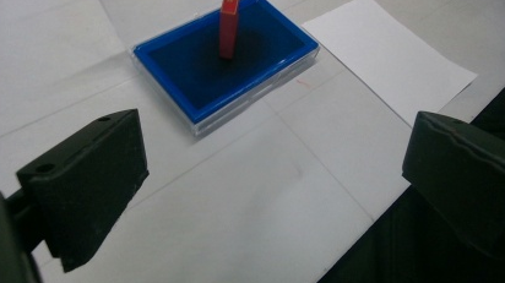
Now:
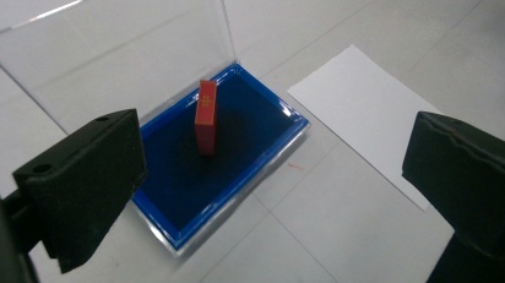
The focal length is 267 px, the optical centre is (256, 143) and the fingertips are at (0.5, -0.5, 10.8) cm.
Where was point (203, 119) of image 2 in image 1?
[228, 9]
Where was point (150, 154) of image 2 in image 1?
[177, 53]
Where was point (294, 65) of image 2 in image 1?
[310, 5]
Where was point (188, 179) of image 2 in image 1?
[208, 74]
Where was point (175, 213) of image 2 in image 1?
[195, 98]
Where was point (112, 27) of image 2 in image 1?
out of view
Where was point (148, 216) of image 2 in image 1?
[173, 96]
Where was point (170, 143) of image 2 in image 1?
[195, 47]
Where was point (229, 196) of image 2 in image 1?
[243, 90]
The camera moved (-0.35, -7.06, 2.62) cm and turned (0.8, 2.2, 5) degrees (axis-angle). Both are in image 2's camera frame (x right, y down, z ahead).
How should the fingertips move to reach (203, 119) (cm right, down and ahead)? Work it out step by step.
In image 1: (228, 9)
Lens distortion: small
With the camera's turn undone = (228, 9) rotated by (-0.8, -2.2, -5) degrees = (206, 16)
Disparity in y = 16 - 119 = -103 px
Pixels from centre = 16 - 143 = -127 px
Depth = (focal length * move down - pixels from centre * move ahead) / disparity = (267 * (-7.06) - (-127) * 2.62) / (-103) = (-1885.02 - (-332.74)) / (-103) = -1552.28 / (-103) = 15.1 cm
Right of the camera = (x - centre x) * depth / focal length = (203 - 256) * 15.1 / 267 = -3.0 cm
Down from the camera = (y - centre y) * depth / focal length = (119 - 143) * 15.1 / 267 = -1.4 cm
From the fingertips = (right, down, depth) - fingertips = (-3.0, -1.4, 15.1) - (0.5, -0.5, 10.8) = (-3.5, -0.9, 4.3) cm
Is that point where the fingertips would close? no
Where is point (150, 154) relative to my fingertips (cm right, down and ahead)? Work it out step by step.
In image 1: (177, 53)
Lens distortion: small
With the camera's turn undone = (177, 53) rotated by (-0.8, -2.2, -5) degrees = (159, 64)
Disparity in y = 64 - 154 = -90 px
Pixels from centre = 64 - 143 = -79 px
Depth = (focal length * move down - pixels from centre * move ahead) / disparity = (267 * (-7.06) - (-79) * 2.62) / (-90) = (-1885.02 - (-206.98)) / (-90) = -1678.04 / (-90) = 18.6 cm
Right of the camera = (x - centre x) * depth / focal length = (150 - 256) * 18.6 / 267 = -7.4 cm
Down from the camera = (y - centre y) * depth / focal length = (154 - 143) * 18.6 / 267 = 0.8 cm
From the fingertips = (right, down, depth) - fingertips = (-7.4, 0.8, 18.6) - (0.5, -0.5, 10.8) = (-7.9, 1.3, 7.8) cm
Is that point where the fingertips would close? no
